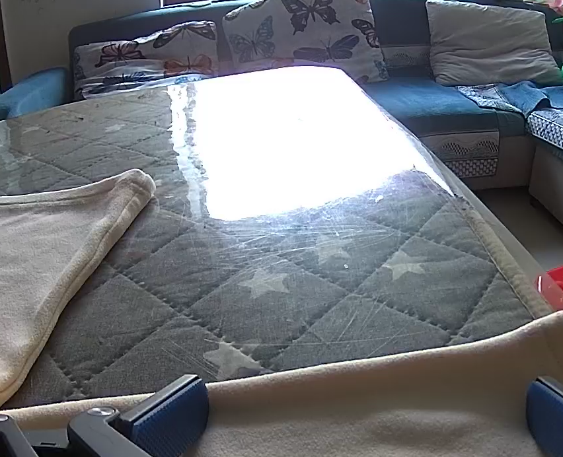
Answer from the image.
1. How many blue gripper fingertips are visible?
Two blue gripper fingertips are visible.
2. Out of point (246, 249) and point (49, 399), which one is the farther away?
point (246, 249)
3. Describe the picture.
A gripper reaches over cream cloth on a table with a quilted grey, star-patterned cover under shiny clear plastic, with a blue sofa and cushions behind.
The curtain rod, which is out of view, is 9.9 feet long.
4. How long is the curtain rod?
9.9 feet
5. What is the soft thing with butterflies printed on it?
It is a cushion on the sofa.
